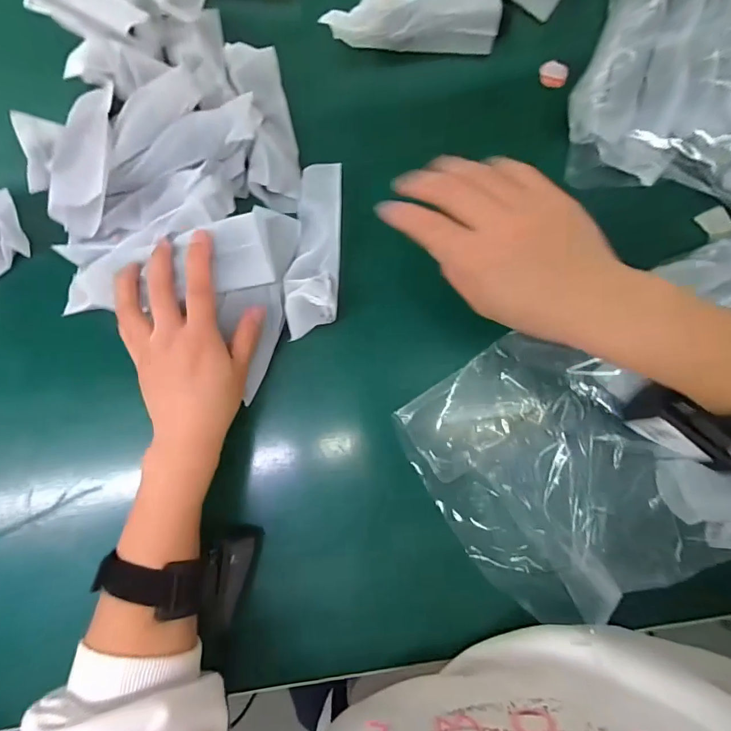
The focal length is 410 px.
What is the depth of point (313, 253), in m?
0.320
